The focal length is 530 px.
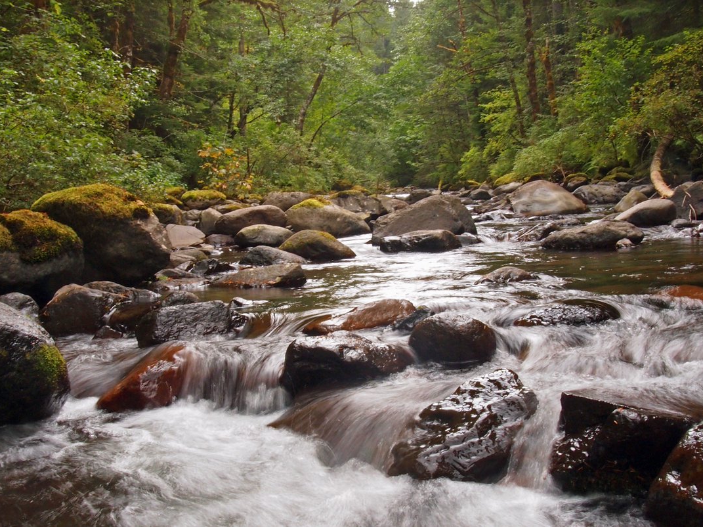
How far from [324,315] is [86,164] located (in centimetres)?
581

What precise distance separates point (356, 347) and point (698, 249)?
6.32m

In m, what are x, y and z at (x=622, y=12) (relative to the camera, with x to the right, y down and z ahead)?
(9.31, -8.61, 18.11)

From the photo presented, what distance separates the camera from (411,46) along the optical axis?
34.4 m

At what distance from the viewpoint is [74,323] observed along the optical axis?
598cm

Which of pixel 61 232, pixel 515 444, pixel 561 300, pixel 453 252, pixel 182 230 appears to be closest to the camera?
pixel 515 444

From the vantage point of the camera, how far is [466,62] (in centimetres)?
2633

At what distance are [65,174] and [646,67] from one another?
17.5 meters

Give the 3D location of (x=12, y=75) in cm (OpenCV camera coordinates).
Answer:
(-569, -316, 883)

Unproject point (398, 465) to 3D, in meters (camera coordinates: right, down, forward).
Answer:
(0.27, 1.17, 3.05)

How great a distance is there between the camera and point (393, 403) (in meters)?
3.74

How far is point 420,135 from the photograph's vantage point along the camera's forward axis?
33545 mm

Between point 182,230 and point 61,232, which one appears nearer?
point 61,232

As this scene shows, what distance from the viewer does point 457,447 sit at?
2.92 metres

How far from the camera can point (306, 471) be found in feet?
10.8

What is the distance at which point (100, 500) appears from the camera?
2902 mm

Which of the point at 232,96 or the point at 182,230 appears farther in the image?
the point at 232,96

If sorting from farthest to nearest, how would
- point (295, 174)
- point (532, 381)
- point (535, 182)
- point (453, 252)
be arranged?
point (295, 174) → point (535, 182) → point (453, 252) → point (532, 381)

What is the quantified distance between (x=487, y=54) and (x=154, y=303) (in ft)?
79.9

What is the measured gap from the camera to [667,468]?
92.8 inches

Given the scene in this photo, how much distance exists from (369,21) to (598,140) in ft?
41.6

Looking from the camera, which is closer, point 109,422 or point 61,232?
point 109,422

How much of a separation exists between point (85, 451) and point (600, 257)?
746 centimetres
